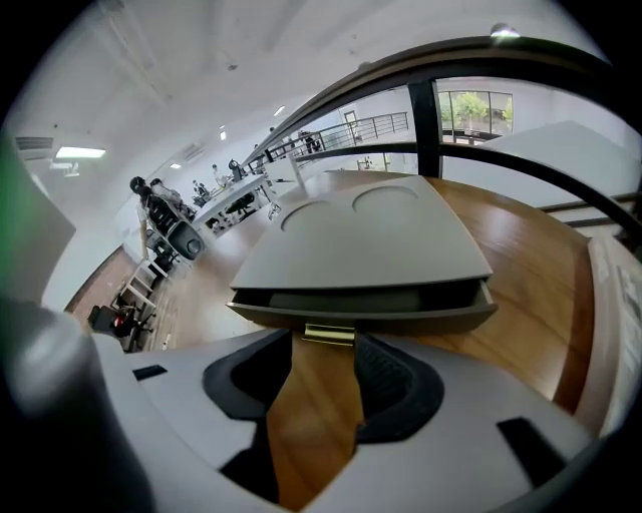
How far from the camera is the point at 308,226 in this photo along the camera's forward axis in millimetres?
188

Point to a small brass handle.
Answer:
(329, 334)

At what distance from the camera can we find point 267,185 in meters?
1.37

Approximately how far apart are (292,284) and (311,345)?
0.227 ft

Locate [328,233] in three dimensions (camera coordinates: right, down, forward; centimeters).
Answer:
(0.7, -2.3, 16.2)

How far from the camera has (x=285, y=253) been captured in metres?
0.16

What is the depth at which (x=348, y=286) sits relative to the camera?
107 mm

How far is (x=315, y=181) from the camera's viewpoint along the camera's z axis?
1.686 ft

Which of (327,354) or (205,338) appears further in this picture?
(205,338)

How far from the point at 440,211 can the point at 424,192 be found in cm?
4.5

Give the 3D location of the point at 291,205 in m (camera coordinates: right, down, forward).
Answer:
(-0.056, -0.090, 0.263)

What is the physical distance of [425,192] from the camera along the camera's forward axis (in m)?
0.15

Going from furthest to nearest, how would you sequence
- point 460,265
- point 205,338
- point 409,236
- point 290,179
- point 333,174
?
point 290,179 → point 333,174 → point 205,338 → point 409,236 → point 460,265

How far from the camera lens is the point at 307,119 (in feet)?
1.71

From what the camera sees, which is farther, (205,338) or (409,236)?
(205,338)

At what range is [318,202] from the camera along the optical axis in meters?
0.23

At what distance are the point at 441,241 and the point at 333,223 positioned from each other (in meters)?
0.11

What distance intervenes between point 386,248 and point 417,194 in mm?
99
